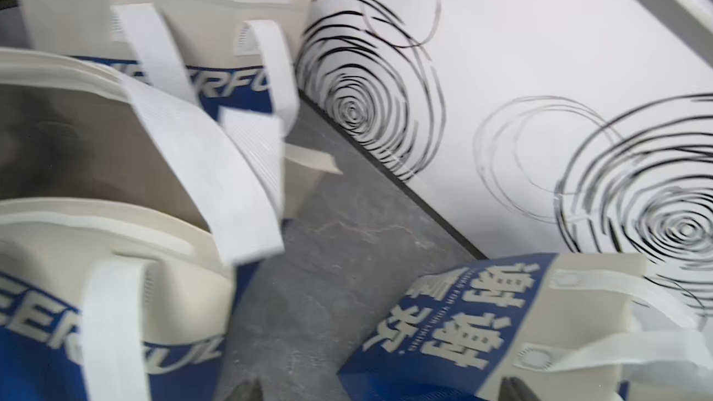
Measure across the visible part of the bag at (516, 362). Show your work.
Real size: about 31.6 cm
Endpoints: (347, 392), (697, 332)
Size in pixels = sqrt((697 - 347)^2 + (392 - 332)^2) = 355 px
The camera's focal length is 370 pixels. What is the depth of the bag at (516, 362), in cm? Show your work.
Distance = focal length * real size / size in pixels = 370 * 31.6 / 355 = 32.9 cm
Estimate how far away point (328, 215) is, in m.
0.528
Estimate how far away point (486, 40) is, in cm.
48.5
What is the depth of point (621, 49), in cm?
41.8
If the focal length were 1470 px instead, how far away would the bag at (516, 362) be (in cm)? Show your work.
Distance = focal length * real size / size in pixels = 1470 * 31.6 / 355 = 130.9 cm
